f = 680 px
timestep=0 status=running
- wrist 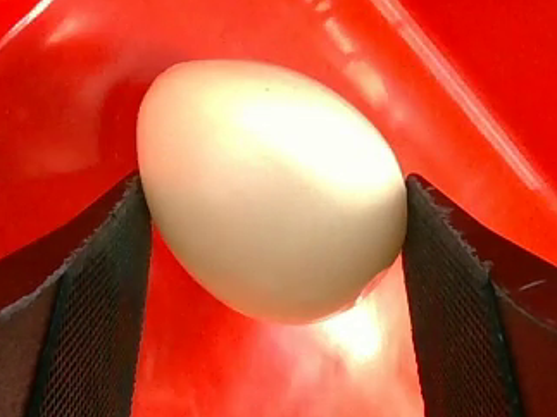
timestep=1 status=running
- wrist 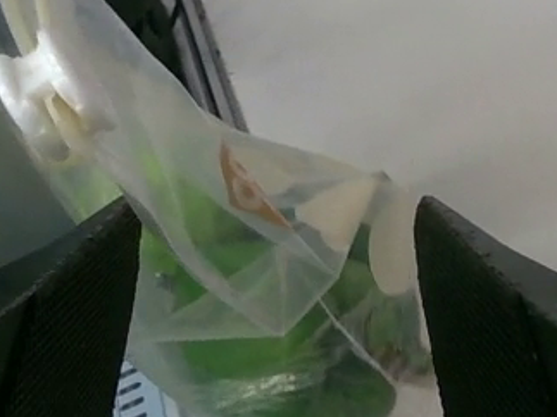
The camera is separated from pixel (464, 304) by 113 millimeters.
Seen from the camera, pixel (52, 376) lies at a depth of 97 millimeters.
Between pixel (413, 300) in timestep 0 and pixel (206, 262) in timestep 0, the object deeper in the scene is pixel (413, 300) in timestep 0.
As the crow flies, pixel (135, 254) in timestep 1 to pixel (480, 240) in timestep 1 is 72 millimeters.
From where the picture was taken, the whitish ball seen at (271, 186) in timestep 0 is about 129 millimeters away.
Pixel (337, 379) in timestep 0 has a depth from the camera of 195 millimeters.
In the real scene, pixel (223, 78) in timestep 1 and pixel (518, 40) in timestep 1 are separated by 248 millimeters, point to point.
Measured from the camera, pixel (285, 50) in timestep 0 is 180 millimeters away.
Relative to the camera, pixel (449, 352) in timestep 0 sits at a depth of 126 millimeters.
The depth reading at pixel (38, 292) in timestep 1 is 96 millimeters.
